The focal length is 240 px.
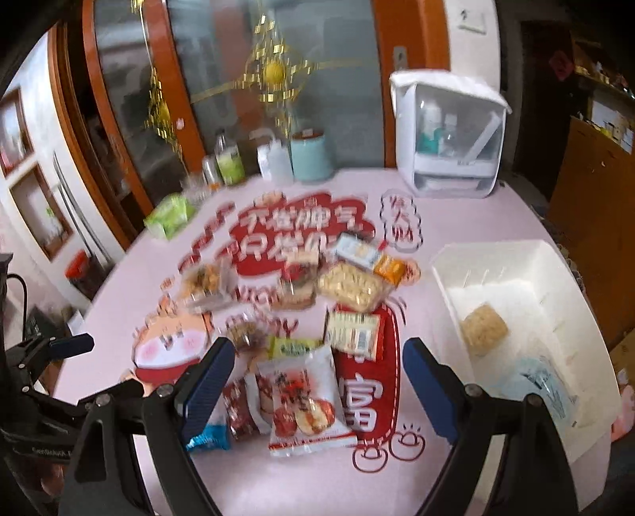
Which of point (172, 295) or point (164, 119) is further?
point (164, 119)

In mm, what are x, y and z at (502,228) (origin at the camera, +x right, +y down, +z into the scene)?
(404, -98, 413)

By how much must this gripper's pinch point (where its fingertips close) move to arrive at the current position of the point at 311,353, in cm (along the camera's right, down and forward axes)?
(-0.9, 5.8, 14.6)

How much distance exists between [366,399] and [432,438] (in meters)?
0.095

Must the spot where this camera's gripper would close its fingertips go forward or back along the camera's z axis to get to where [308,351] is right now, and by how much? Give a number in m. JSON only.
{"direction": "forward", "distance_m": 0.155}

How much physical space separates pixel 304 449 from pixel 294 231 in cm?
38.8

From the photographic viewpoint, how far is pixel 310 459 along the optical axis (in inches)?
8.25

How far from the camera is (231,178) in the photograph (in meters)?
0.658

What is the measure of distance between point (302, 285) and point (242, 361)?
0.457 feet

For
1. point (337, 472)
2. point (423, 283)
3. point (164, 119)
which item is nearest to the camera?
point (337, 472)

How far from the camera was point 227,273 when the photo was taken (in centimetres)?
42.5

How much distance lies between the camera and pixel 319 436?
0.681ft

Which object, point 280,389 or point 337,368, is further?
point 337,368

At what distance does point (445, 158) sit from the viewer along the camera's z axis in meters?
0.423

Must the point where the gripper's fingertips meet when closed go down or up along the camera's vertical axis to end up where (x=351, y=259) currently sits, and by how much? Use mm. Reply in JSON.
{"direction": "up", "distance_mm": 57}

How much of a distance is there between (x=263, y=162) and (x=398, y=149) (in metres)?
0.372

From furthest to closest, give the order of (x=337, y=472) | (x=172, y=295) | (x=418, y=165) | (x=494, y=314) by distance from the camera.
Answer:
(x=418, y=165) > (x=172, y=295) > (x=494, y=314) > (x=337, y=472)

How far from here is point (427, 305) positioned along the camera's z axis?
12.80 inches

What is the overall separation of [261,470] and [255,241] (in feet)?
1.336

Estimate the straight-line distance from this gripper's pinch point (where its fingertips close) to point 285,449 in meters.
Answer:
0.170

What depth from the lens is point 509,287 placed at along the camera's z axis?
0.310 m

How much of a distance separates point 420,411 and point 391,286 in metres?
0.183

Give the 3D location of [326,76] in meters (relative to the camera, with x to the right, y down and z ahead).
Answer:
(0.021, -0.530, 0.496)

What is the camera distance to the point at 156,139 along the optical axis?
2.263 feet

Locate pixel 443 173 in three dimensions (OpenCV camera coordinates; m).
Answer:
(0.274, -0.217, 0.446)

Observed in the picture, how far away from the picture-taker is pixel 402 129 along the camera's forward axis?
44.8 cm

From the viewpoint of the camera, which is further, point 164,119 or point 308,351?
point 164,119
